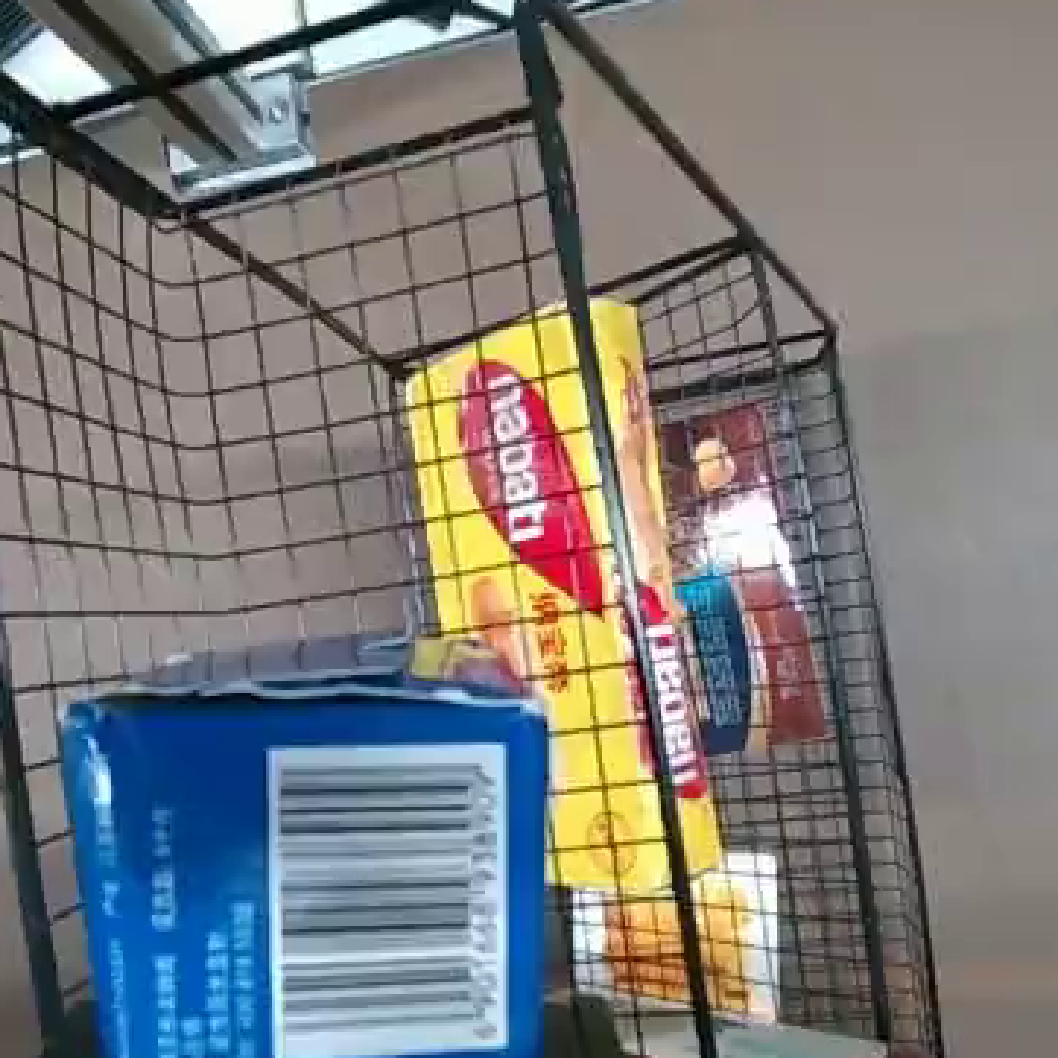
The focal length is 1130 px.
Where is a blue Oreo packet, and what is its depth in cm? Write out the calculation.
Pixel: (308, 819)
Opposite edges: (97, 1011), (538, 1007)
Size in the image = √((538 - 97)² + (1011 - 1007)²) = 441 px
Real size ≈ 4.4 cm
Distance from the camera = focal length × real size / size in the image = 1130 × 4.4 / 441 = 11.3 cm
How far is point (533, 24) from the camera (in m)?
0.20
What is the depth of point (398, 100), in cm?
59.8
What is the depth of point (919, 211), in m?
0.54
